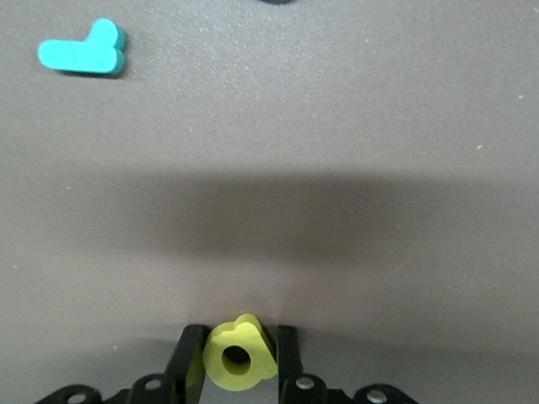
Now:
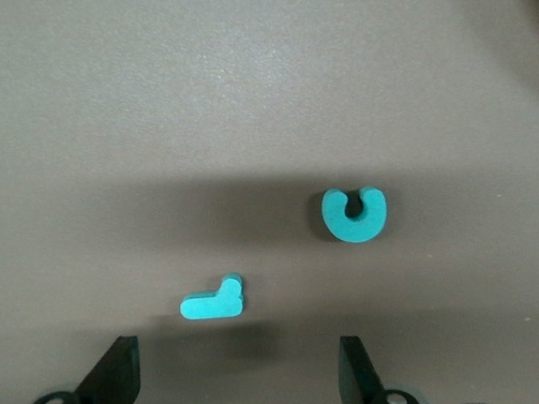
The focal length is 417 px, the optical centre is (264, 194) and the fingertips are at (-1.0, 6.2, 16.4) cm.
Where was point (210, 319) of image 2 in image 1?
[74, 72]
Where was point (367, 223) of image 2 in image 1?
out of view
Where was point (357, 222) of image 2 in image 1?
out of view
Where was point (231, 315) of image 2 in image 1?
[102, 71]
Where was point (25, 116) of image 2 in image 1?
out of view
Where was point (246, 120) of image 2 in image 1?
out of view
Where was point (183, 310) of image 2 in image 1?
[42, 54]
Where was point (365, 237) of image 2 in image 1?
out of view
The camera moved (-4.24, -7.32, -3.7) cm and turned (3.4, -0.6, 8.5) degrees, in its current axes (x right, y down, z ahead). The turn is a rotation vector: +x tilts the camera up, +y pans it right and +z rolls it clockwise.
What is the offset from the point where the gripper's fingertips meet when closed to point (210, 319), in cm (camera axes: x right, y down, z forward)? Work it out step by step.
Same point in image 1: (74, 72)
Lens distortion: small
Corrected for the turn = (74, 72) rotated by (-3.4, 0.6, -8.5) degrees = (68, 127)
Disparity in y = 127 - 319 = -192 px
Pixels from centre = 127 - 194 = -67 px
Depth = (focal length * move down - pixels from centre * move ahead) / disparity = (417 * (-7.32) - (-67) * (-3.7)) / (-192) = (-3052.44 - 247.9) / (-192) = -3300.34 / (-192) = 17.2 cm
Right of the camera = (x - centre x) * depth / focal length = (210 - 264) * 17.2 / 417 = -2.2 cm
Down from the camera = (y - centre y) * depth / focal length = (319 - 194) * 17.2 / 417 = 5.2 cm
From the fingertips = (right, down, depth) - fingertips = (-2.2, 5.2, 17.2) - (-1.0, 6.2, 16.4) = (-1.2, -1.0, 0.8) cm
If I closed now, would that point be between the fingertips? maybe
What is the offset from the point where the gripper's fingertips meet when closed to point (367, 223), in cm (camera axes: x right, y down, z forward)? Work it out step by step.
Same point in image 1: out of view, so can't triangulate
Estimated depth: about 16.5 cm
Right of the camera = (x - centre x) * depth / focal length = (367 - 264) * 16.5 / 417 = 4.1 cm
Down from the camera = (y - centre y) * depth / focal length = (223 - 194) * 16.5 / 417 = 1.1 cm
From the fingertips = (right, down, depth) - fingertips = (4.1, 1.1, 16.5) - (-1.0, 6.2, 16.4) = (5.1, -5.1, 0.1) cm
If I closed now, would that point be between the fingertips? no
